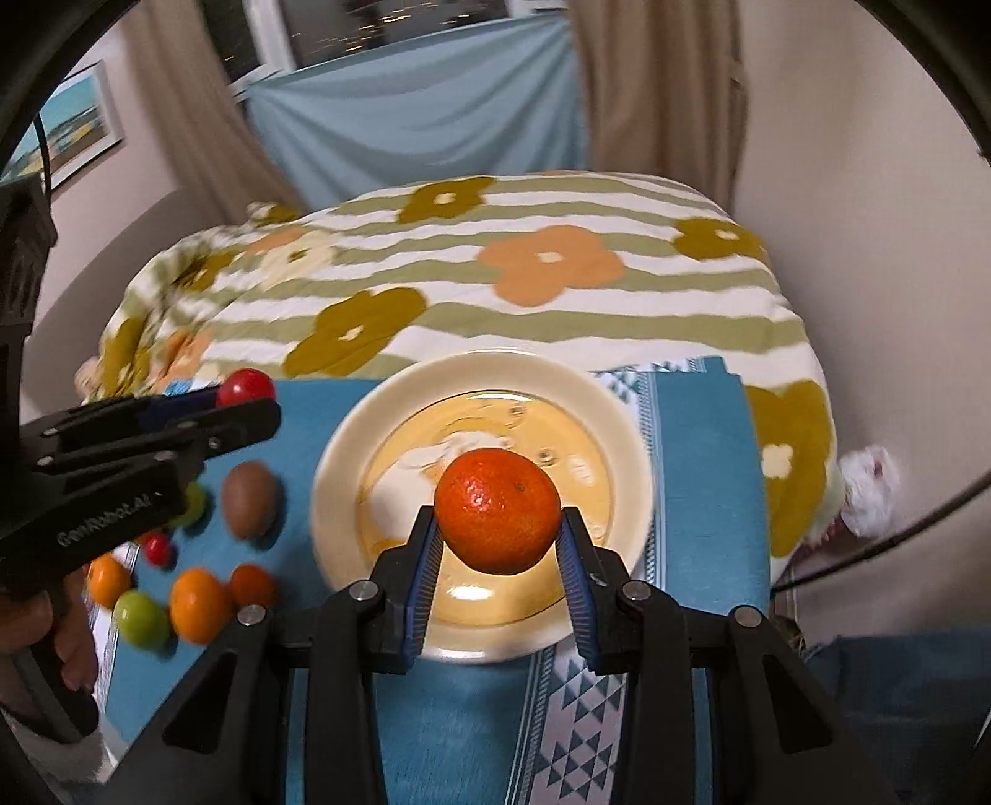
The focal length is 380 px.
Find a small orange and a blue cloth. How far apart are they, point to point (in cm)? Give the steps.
Small orange: at (497, 507), depth ~ 9.8 cm
Blue cloth: at (472, 99), depth ~ 98.0 cm
Offset across the image ~ 117.7 cm
Depth offset = 98.0 - 9.8 = 88.2 cm
Total distance = sqrt(offset across the image**2 + depth offset**2) = sqrt(117.7**2 + 88.2**2) = 147.1 cm
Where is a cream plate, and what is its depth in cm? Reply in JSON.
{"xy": [383, 462], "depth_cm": 25.5}
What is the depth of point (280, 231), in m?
1.035
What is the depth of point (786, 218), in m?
0.656
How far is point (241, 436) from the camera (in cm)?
12.6
